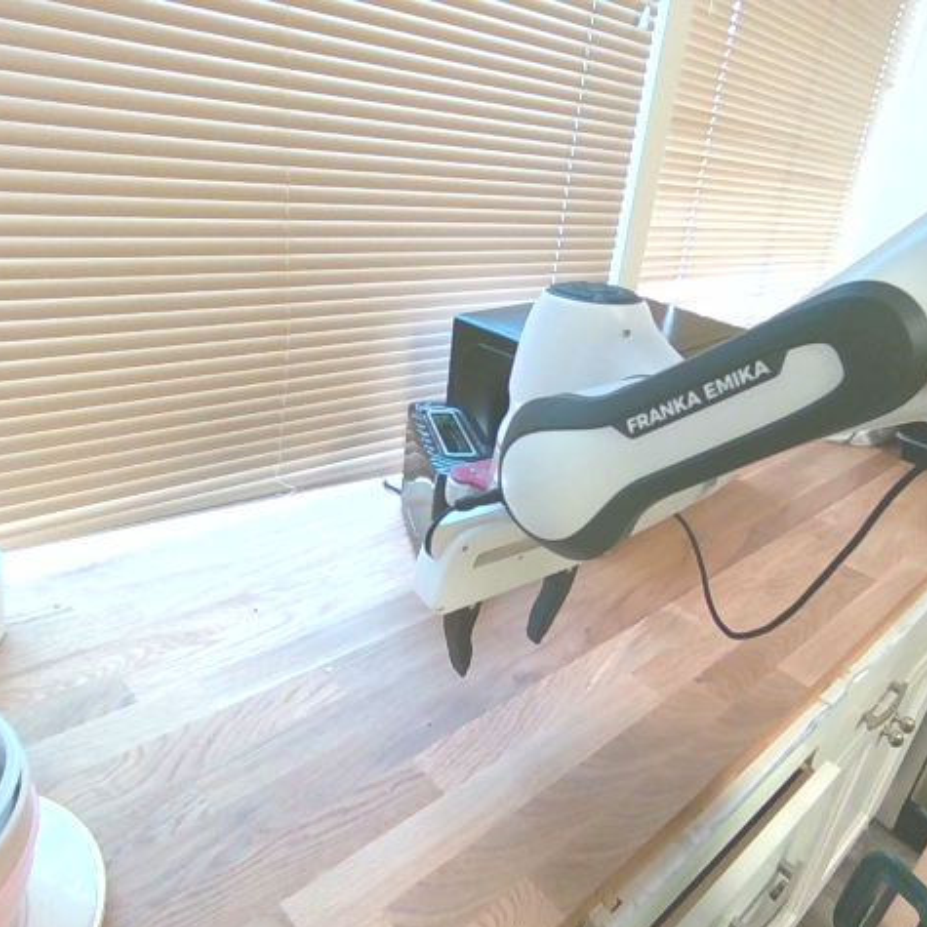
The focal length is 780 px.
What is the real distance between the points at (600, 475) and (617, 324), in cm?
13.7
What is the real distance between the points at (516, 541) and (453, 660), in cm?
14.0
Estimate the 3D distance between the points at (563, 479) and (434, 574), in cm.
18.9
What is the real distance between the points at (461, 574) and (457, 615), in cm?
7.0
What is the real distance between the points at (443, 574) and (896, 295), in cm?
36.3
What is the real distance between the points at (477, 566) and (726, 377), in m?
0.284
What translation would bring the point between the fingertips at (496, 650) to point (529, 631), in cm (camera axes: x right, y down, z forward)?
2.9, -1.2, 2.6
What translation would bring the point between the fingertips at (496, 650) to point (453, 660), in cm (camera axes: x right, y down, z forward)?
-3.4, 0.0, -3.5
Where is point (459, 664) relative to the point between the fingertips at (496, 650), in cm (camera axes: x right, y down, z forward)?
-2.8, 0.2, -4.2
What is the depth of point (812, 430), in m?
0.367
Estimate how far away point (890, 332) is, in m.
0.342
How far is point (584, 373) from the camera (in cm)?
52.9
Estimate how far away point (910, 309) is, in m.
0.342
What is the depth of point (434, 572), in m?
0.577
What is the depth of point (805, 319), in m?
0.359
